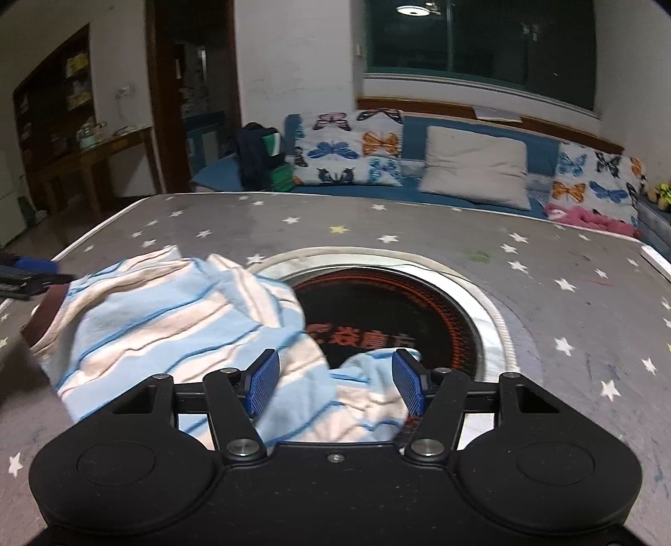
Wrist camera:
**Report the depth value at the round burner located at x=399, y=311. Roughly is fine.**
0.3 m

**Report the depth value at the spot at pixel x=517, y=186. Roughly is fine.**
1.4 m

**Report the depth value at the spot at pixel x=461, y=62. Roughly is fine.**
1.9 m

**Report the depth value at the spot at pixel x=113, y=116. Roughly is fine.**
2.0 m

